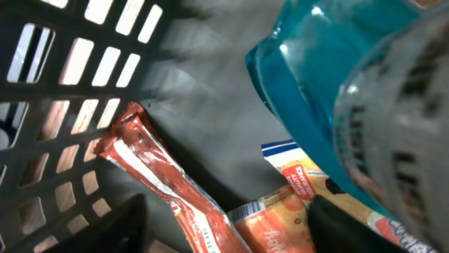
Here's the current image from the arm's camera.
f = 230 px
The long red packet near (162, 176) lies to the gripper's left.
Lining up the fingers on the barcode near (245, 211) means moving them 1.6 cm to the right and 6.8 cm down.
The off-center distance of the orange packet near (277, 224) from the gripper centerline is 4.0 cm to the right.
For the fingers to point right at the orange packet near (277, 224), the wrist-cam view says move down.
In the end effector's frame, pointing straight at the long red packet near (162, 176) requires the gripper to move down.
